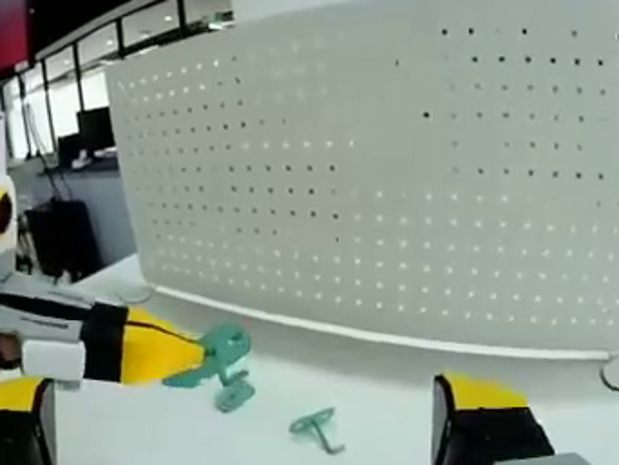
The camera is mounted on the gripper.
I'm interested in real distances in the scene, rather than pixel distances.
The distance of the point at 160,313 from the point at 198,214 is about 16 cm.
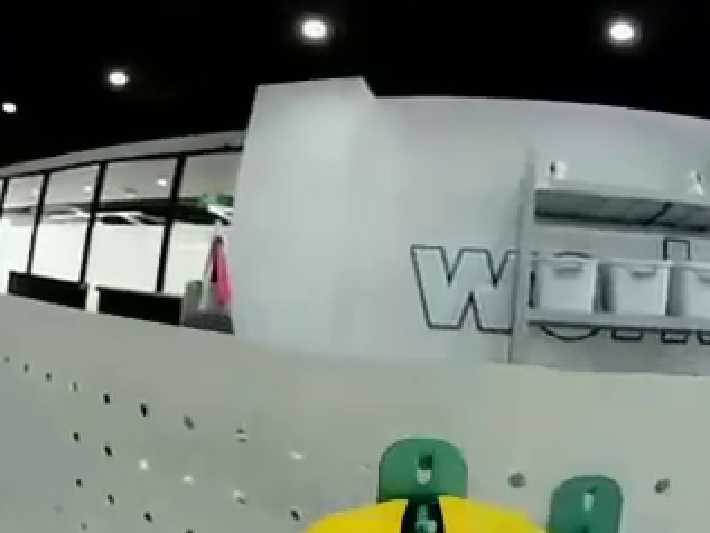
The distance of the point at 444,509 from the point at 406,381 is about 6 cm.
